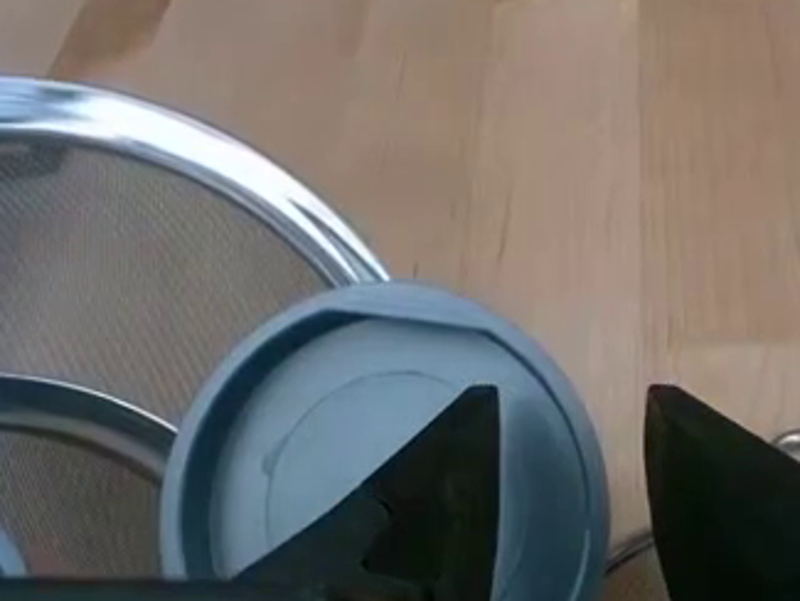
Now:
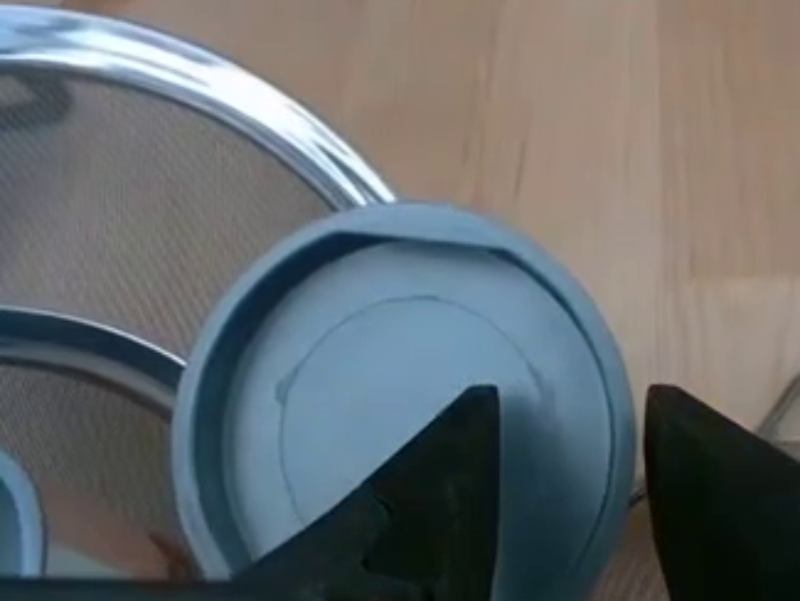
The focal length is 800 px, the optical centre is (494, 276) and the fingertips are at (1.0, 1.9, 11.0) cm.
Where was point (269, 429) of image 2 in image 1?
[256, 499]
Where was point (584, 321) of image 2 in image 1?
[559, 395]
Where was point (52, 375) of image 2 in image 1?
[45, 442]
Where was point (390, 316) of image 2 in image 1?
[375, 389]
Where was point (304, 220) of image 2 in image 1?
[296, 293]
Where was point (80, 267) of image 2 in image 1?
[73, 332]
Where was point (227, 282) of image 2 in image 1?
[221, 352]
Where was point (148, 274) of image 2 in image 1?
[142, 340]
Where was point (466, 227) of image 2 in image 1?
[449, 309]
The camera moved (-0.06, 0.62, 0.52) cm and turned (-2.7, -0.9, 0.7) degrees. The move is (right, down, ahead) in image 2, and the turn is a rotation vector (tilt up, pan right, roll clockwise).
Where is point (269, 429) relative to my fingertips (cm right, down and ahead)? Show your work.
Same point in image 1: (256, 499)
Lens distortion: small
With the camera's turn undone = (256, 499) rotated by (2.7, 0.9, -0.7) degrees = (275, 461)
Disparity in y = 461 - 429 = 32 px
Pixels from centre = 461 - 276 = 185 px
Depth = (focal length * move down - pixels from centre * move ahead) / disparity = (800 * 0.62 - 185 * 0.52) / 32 = (496 - 96.2) / 32 = 399.8 / 32 = 12.5 cm
Right of the camera = (x - centre x) * depth / focal length = (269 - 494) * 12.5 / 800 = -3.5 cm
Down from the camera = (y - centre y) * depth / focal length = (429 - 276) * 12.5 / 800 = 2.4 cm
From the fingertips = (right, down, depth) - fingertips = (-3.5, 2.4, 12.5) - (1.0, 1.9, 11.0) = (-4.5, 0.5, 1.5) cm
Would closing now pinch that exact spot? maybe
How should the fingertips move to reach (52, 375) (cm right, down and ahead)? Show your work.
Same point in image 1: (45, 442)
Lens distortion: small
With the camera's turn undone = (45, 442) rotated by (2.7, 0.9, -0.7) degrees = (67, 407)
Disparity in y = 407 - 375 = 32 px
Pixels from centre = 407 - 276 = 131 px
Depth = (focal length * move down - pixels from centre * move ahead) / disparity = (800 * 0.62 - 131 * 0.52) / 32 = (496 - 68.12) / 32 = 427.88 / 32 = 13.4 cm
Right of the camera = (x - centre x) * depth / focal length = (52 - 494) * 13.4 / 800 = -7.4 cm
Down from the camera = (y - centre y) * depth / focal length = (375 - 276) * 13.4 / 800 = 1.7 cm
From the fingertips = (right, down, depth) - fingertips = (-7.4, 1.7, 13.4) - (1.0, 1.9, 11.0) = (-8.4, -0.2, 2.4) cm
Would closing now pinch that exact spot? no
